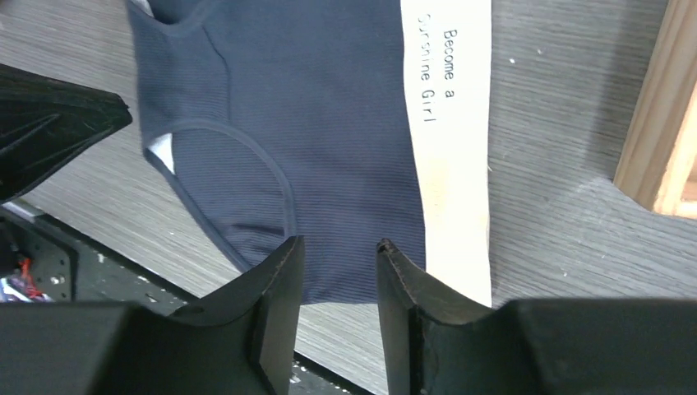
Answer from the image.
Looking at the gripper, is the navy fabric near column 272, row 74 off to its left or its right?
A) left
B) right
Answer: A
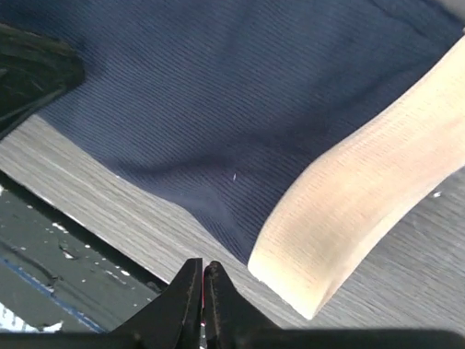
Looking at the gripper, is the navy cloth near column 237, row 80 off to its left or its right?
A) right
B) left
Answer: A
